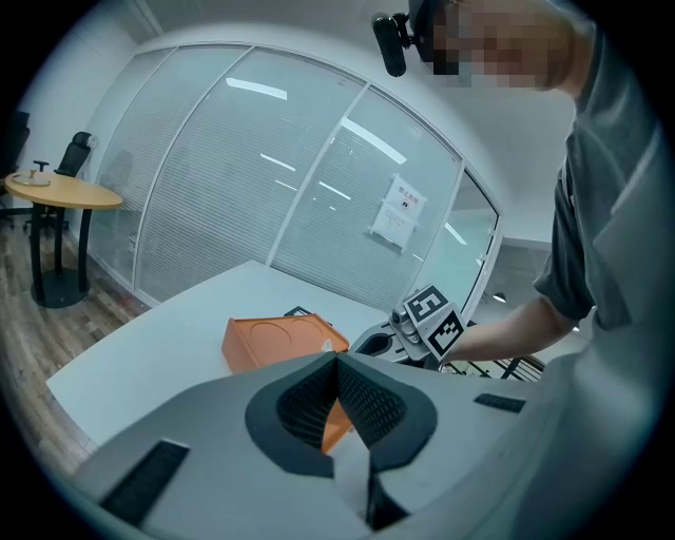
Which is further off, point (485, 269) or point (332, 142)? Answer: point (485, 269)
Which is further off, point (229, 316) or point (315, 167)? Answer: point (315, 167)
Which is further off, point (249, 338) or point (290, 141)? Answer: point (290, 141)
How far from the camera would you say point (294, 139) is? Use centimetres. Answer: 85.0 cm
